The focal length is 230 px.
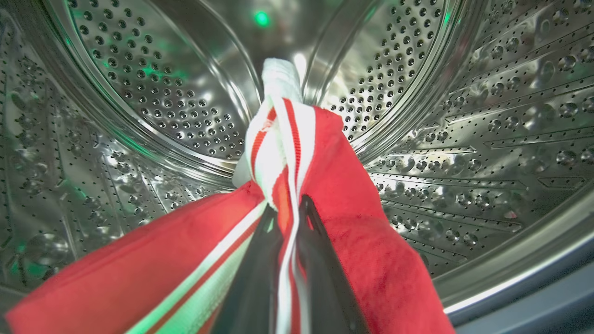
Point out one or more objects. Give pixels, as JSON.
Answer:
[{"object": "clothes", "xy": [343, 176]}]

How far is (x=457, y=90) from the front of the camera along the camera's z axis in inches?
10.48

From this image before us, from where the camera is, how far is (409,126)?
0.994ft
